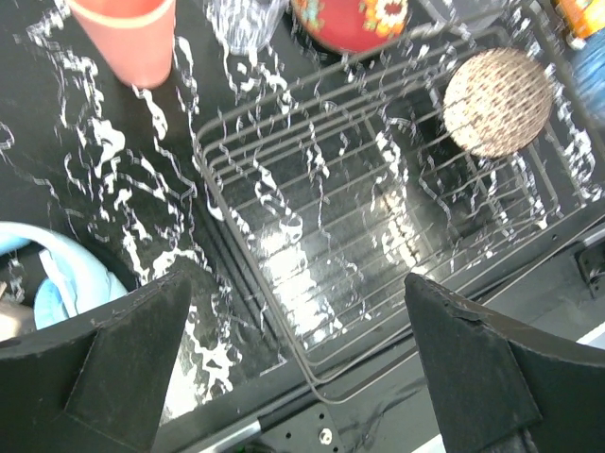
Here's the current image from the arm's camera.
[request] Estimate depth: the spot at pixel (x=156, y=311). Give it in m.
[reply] Estimated at 0.111m.
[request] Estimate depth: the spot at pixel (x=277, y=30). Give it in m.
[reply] Estimated at 0.437m.
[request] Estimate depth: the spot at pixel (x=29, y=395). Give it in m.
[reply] Estimated at 0.059m.
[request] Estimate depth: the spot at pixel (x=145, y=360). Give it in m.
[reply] Estimated at 0.104m.
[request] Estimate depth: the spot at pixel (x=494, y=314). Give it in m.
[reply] Estimated at 0.099m.
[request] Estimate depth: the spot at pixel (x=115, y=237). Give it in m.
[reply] Estimated at 0.368m.
